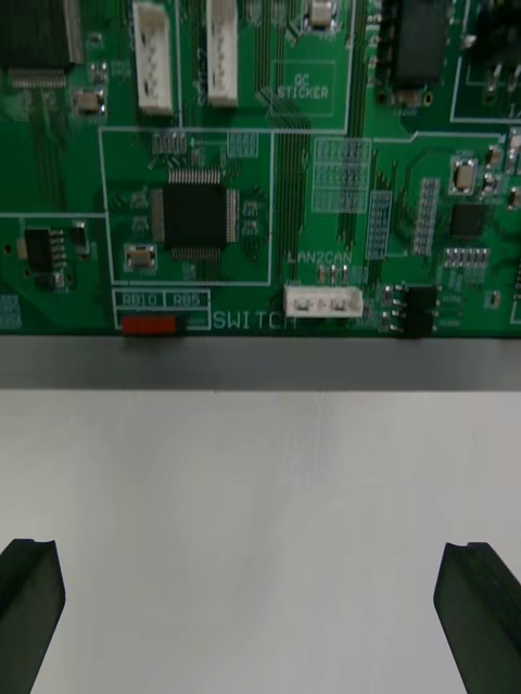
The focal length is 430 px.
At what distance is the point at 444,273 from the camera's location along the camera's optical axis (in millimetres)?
71

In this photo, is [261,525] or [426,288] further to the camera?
[261,525]

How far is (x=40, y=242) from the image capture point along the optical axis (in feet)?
0.23

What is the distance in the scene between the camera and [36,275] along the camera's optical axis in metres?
0.07

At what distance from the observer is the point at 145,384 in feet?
0.25

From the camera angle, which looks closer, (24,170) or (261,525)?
(24,170)

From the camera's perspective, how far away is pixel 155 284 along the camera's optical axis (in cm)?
7.1

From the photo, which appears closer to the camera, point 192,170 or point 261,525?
point 192,170

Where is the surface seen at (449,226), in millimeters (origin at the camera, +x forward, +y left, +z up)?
(69, -32, 20)

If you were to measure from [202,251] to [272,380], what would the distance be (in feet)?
0.09

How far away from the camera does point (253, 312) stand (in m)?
0.07

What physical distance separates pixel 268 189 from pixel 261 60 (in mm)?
18

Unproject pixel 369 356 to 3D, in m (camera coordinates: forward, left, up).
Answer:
(0.076, -0.021, -0.001)

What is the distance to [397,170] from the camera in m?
0.07

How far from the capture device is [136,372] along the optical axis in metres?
0.08

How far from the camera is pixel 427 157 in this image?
65 mm

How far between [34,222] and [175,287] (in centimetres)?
2.4

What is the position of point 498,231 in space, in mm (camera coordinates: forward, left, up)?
(69, -40, 19)

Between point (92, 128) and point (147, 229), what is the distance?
0.64 inches

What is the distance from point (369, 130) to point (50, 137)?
1.90 inches

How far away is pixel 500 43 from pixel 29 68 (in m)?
0.07
